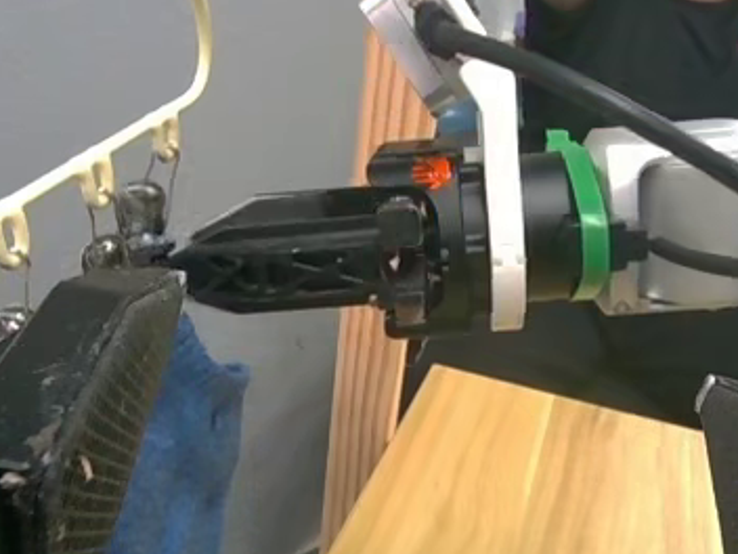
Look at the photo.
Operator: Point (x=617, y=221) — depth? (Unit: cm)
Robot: about 24.6 cm
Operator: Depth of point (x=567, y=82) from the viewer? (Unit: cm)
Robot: about 20.6 cm
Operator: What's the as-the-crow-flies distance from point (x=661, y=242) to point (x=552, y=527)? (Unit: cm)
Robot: about 27.2 cm
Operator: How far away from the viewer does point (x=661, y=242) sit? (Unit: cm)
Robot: about 24.2 cm
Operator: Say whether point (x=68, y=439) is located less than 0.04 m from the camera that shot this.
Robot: nope
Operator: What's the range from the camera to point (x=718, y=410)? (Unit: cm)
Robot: about 10.3 cm
